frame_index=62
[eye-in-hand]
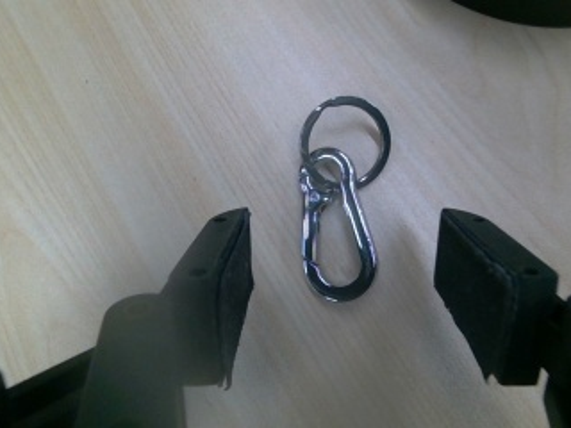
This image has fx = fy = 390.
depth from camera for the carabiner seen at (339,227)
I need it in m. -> 0.128
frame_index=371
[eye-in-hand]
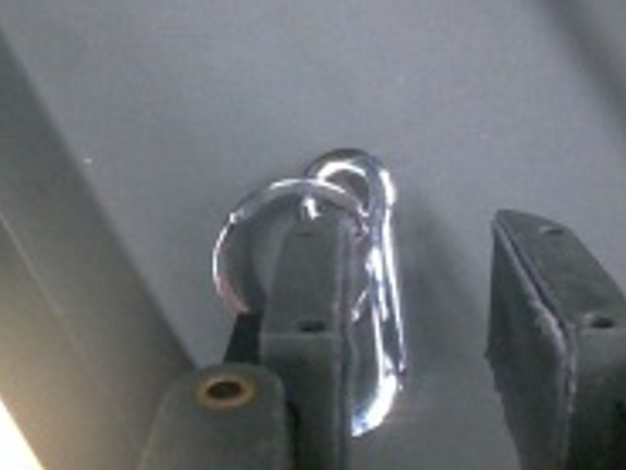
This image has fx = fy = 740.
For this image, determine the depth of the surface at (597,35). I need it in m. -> 0.133
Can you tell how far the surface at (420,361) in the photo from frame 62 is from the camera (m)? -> 0.121
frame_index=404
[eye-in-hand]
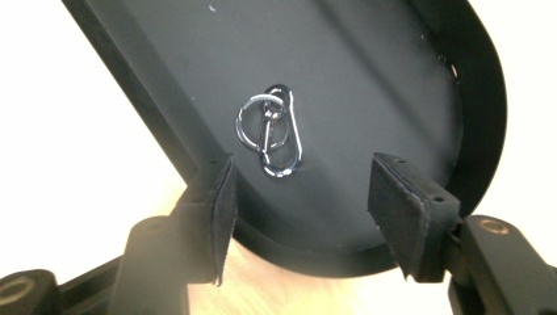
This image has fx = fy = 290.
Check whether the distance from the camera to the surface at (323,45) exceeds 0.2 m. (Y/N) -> N
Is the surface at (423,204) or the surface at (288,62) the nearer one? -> surface at (423,204)
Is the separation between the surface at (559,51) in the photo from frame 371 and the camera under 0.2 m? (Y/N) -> Y
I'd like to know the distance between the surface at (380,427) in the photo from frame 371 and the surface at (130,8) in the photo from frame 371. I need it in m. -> 0.090
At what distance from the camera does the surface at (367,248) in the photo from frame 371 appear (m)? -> 0.135
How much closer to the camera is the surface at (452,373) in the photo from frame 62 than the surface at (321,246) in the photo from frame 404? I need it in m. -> 0.039
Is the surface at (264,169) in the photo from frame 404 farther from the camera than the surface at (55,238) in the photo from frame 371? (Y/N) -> Y
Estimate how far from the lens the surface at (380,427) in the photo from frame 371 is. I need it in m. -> 0.138
